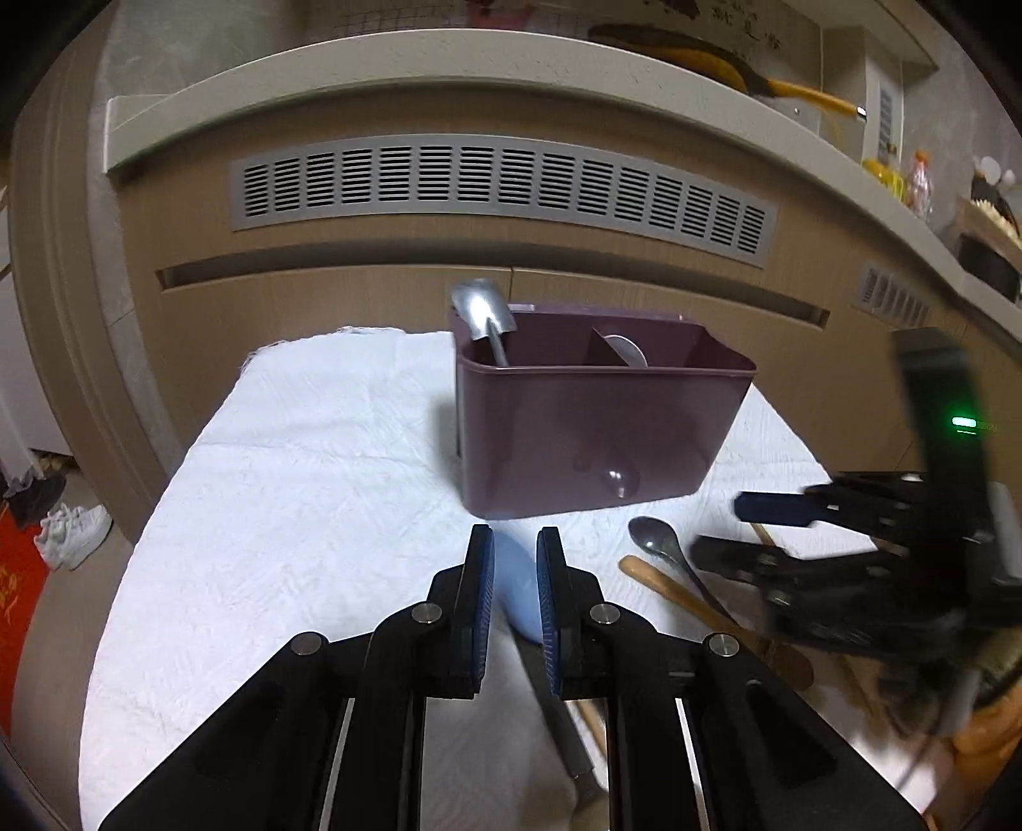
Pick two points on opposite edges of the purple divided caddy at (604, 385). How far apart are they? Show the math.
Actual size: about 13.1 cm
Edges: (602, 313), (609, 508)
Size in the image = sqrt((609 - 602)^2 + (508 - 313)^2) = 195 px
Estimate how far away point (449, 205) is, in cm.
32.1
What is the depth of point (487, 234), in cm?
34.2
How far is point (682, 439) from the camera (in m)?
0.230
